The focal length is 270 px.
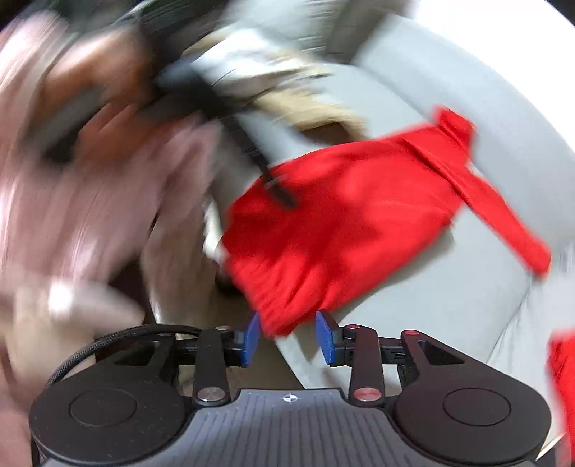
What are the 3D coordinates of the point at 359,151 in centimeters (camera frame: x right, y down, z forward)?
(10.2, -15.2, 37.7)

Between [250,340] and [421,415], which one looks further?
[250,340]

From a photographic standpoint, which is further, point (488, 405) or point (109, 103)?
point (109, 103)

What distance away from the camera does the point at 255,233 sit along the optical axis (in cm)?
27.3

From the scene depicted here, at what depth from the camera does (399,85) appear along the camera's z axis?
656 mm

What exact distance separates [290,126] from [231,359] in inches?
14.70

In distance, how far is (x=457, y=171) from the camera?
0.444 metres

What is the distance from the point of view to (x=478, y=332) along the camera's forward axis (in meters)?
0.293

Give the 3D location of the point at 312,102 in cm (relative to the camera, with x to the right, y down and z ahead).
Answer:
(3.2, -24.1, 38.1)

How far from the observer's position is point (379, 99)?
22.32 inches

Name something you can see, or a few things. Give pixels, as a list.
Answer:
- fluffy pink sleeve [72,216]

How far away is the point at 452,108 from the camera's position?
0.561 m

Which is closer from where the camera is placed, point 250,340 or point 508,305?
point 250,340

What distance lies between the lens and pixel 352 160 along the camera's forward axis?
1.197 ft

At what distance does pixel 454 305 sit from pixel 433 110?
0.587 metres

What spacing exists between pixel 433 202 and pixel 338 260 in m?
0.223

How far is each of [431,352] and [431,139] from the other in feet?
1.879

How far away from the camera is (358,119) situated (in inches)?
15.68
